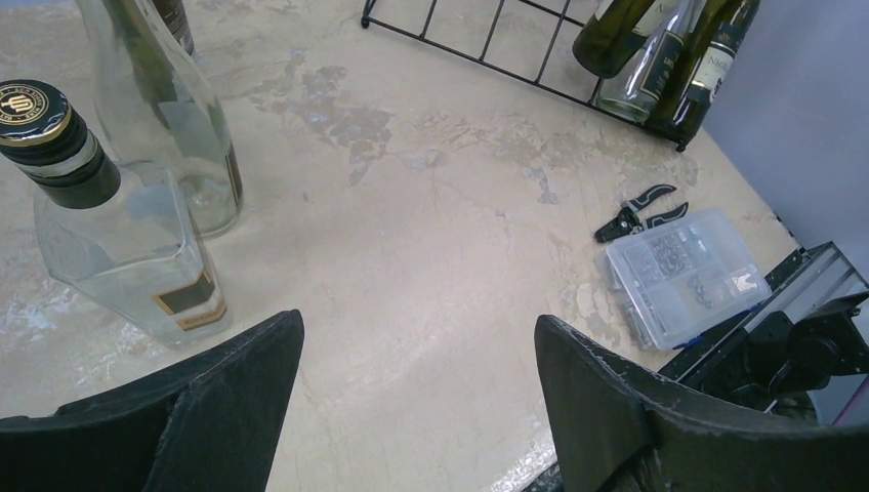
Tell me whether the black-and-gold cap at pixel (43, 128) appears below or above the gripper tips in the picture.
In the picture, the black-and-gold cap at pixel (43, 128) is above the gripper tips.

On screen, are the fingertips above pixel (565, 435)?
Yes.

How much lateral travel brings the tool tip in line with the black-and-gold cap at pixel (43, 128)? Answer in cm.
It comes to 13.8 centimetres to the left.

